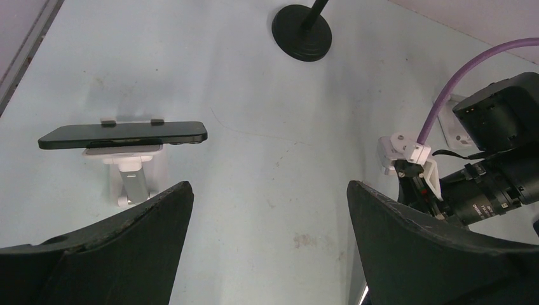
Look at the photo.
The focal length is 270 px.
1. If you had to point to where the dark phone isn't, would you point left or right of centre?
right
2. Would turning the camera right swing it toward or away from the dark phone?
away from
